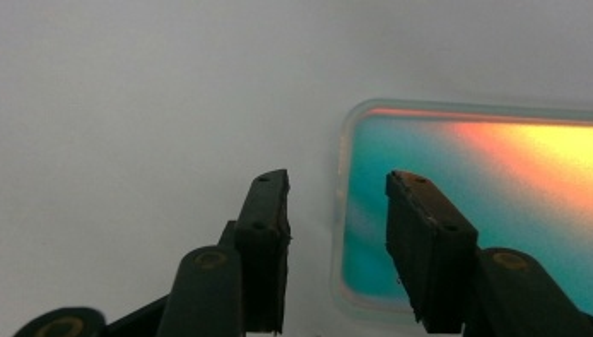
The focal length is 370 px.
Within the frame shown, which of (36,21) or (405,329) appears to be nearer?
(405,329)

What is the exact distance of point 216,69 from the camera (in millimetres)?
136

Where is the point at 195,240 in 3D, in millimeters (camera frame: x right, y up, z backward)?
(-37, -27, -138)

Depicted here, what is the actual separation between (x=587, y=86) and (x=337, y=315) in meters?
0.113

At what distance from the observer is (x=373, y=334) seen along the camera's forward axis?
12.8 cm

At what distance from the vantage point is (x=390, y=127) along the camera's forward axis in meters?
0.127

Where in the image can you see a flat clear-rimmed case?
(508, 195)

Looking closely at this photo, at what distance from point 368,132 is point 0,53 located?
0.146 meters

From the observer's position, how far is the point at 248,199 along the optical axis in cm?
8.5

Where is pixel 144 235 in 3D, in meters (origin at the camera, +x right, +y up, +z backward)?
(-0.057, -0.025, -0.141)

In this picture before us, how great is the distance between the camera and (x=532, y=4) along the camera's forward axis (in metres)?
0.120

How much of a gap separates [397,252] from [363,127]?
0.167 feet

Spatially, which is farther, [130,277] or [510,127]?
[130,277]

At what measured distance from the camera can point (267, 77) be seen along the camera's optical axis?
0.437 ft

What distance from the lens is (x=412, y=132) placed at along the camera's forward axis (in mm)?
126

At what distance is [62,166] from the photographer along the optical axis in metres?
0.146

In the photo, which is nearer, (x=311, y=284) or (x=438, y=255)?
(x=438, y=255)
